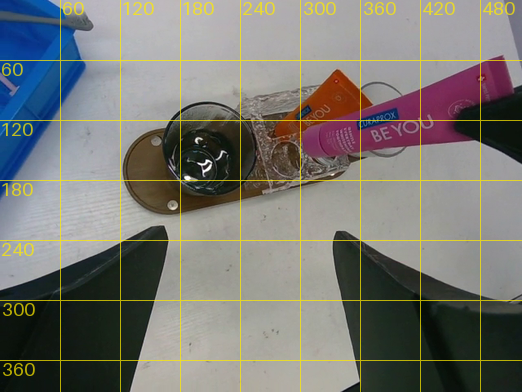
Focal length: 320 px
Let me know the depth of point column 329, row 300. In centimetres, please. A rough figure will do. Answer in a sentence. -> The camera sees point column 329, row 300 at a depth of 45 cm.
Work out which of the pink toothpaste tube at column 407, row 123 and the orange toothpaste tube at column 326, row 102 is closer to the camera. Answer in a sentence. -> Between the pink toothpaste tube at column 407, row 123 and the orange toothpaste tube at column 326, row 102, the lens is nearest to the pink toothpaste tube.
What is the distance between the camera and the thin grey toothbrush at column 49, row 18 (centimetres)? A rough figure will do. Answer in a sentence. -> Along the camera's viewing axis, the thin grey toothbrush at column 49, row 18 is 29 cm out.
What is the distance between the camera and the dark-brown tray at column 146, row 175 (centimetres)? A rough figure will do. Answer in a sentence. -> The dark-brown tray at column 146, row 175 is at a depth of 36 cm.
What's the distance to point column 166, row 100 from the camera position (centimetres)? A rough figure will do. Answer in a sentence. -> Point column 166, row 100 is at a depth of 40 cm.
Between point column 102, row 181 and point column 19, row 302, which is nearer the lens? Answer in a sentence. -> Between point column 102, row 181 and point column 19, row 302, the nearer to the camera turns out to be point column 19, row 302.
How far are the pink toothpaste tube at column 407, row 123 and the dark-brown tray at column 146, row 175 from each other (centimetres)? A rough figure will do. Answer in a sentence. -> In the real scene, the pink toothpaste tube at column 407, row 123 and the dark-brown tray at column 146, row 175 are separated by 27 cm, point to point.
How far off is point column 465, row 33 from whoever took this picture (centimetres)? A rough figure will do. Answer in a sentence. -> Point column 465, row 33 has a depth from the camera of 60 cm.
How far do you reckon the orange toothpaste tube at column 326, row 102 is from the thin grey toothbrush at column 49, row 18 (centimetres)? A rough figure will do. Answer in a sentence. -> The thin grey toothbrush at column 49, row 18 lies at a distance from the orange toothpaste tube at column 326, row 102 of about 27 cm.
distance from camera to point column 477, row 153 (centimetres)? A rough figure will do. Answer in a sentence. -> Measured from the camera, point column 477, row 153 is 58 cm away.
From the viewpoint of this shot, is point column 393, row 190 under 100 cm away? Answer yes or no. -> yes
